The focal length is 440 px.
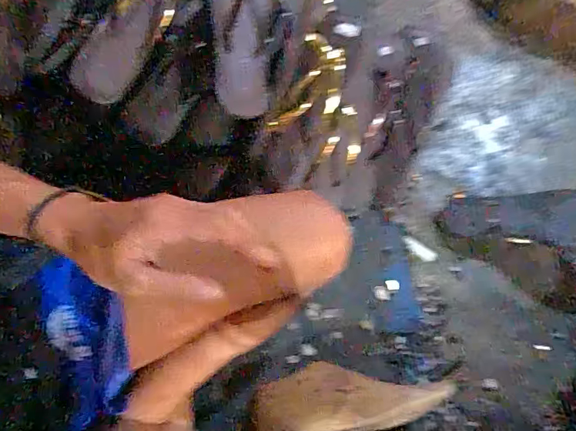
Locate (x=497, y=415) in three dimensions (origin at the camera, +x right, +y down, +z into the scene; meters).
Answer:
(0.267, 0.256, 0.602)

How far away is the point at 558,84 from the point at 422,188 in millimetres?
318

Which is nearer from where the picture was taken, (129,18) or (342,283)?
(129,18)

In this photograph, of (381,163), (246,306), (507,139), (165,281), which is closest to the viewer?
(165,281)

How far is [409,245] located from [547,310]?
0.202 metres

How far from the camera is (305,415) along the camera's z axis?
53.9 cm

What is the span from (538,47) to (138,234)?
0.810 metres

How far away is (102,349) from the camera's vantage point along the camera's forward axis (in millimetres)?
440

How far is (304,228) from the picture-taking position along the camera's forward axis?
1.453 ft

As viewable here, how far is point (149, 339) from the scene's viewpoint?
46.0cm

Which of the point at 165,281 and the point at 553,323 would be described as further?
the point at 553,323

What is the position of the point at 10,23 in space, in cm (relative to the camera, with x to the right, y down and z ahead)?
(-35.2, -24.3, 53.1)

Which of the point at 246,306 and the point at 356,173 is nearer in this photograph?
the point at 246,306

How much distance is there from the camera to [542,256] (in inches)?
26.88

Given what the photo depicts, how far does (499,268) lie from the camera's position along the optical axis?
0.691 m

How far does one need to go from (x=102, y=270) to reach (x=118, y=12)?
376 millimetres

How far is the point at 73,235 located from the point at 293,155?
35.4 cm

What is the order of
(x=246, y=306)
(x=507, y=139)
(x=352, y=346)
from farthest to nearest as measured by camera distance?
(x=507, y=139) → (x=352, y=346) → (x=246, y=306)

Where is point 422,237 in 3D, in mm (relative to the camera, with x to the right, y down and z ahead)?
(203, 33, 702)

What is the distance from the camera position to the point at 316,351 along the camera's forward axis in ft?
2.008

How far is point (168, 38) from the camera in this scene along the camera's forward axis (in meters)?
0.541

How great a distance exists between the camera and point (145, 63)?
0.548m

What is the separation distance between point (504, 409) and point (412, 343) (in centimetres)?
13.3
